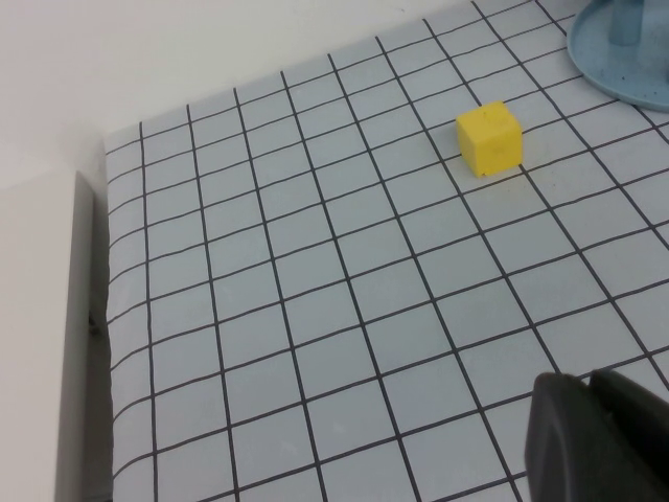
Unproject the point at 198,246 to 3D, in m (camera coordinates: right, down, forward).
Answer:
(-0.112, -0.010, 0.509)

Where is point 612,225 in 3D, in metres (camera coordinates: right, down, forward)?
(0.179, -0.022, 0.420)

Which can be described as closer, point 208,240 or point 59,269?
point 208,240

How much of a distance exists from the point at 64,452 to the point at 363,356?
228mm

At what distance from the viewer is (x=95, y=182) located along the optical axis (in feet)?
2.27

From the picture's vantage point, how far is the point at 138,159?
1.996 ft

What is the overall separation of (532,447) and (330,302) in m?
0.35

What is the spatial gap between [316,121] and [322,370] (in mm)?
261

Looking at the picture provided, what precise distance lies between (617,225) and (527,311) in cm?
8.8

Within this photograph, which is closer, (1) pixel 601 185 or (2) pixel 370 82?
(1) pixel 601 185

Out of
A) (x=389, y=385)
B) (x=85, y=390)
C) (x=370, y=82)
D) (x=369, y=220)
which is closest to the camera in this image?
(x=389, y=385)

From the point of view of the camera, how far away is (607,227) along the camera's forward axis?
42.0 centimetres

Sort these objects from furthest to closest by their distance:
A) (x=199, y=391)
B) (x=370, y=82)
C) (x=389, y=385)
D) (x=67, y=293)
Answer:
(x=370, y=82)
(x=67, y=293)
(x=199, y=391)
(x=389, y=385)

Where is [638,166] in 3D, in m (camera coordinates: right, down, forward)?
(0.208, -0.064, 0.446)

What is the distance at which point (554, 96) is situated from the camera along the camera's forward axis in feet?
1.70

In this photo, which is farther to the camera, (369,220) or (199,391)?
(369,220)

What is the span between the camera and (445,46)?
0.60m

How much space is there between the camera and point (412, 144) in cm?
52.4

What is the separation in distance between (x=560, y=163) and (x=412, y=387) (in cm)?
20.7

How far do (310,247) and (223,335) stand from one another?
92 mm

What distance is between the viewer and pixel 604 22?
0.56 meters

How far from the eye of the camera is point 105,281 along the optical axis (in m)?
0.64

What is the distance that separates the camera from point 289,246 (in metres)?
0.48
